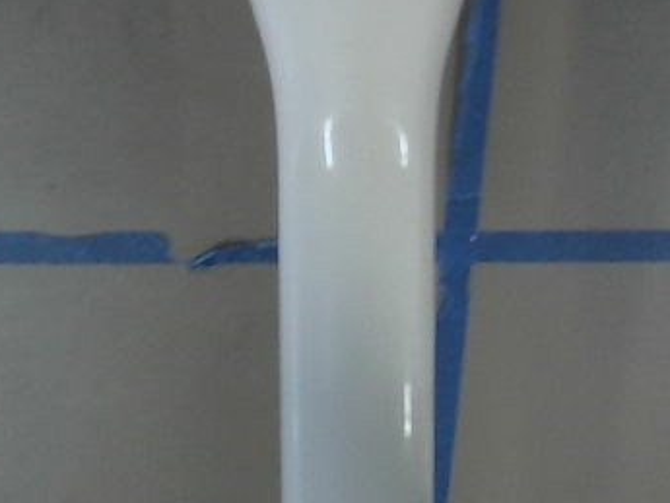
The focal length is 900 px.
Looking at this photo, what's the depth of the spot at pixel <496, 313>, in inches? 10.7 in
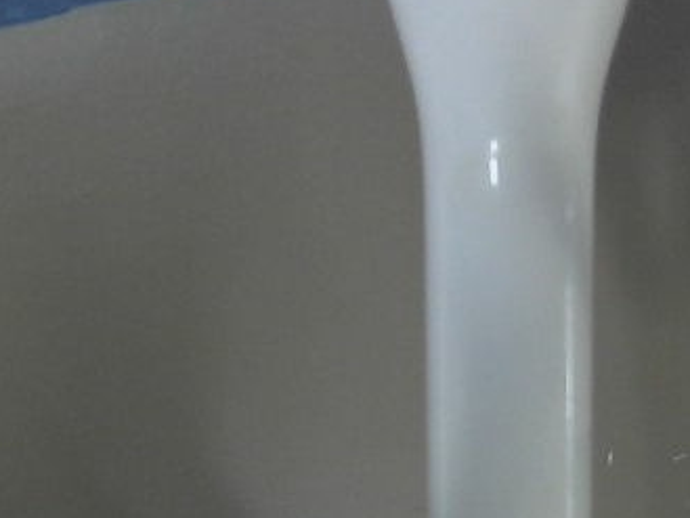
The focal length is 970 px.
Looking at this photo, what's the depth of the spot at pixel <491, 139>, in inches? 5.1 in
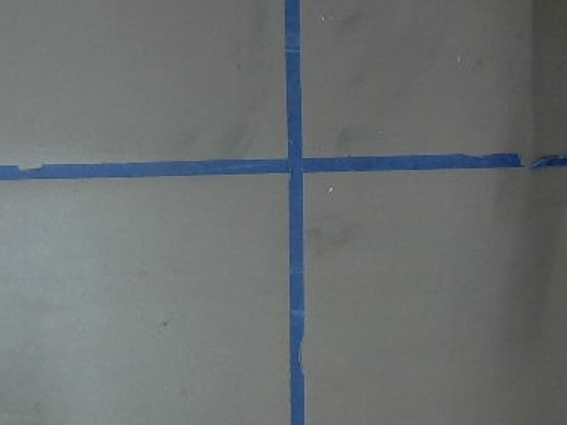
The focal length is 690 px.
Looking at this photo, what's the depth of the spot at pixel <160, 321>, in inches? 19.1 in
